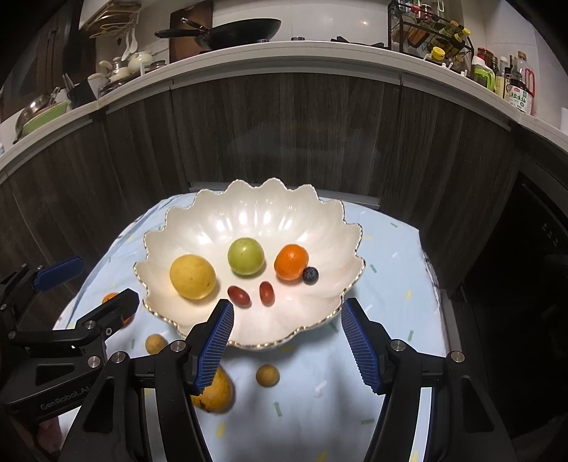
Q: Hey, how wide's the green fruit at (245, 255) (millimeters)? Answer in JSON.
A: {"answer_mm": 46}
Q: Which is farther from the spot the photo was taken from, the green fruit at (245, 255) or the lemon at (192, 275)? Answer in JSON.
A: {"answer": "green fruit"}
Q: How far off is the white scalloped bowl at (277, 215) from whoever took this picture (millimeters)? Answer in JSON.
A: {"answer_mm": 352}
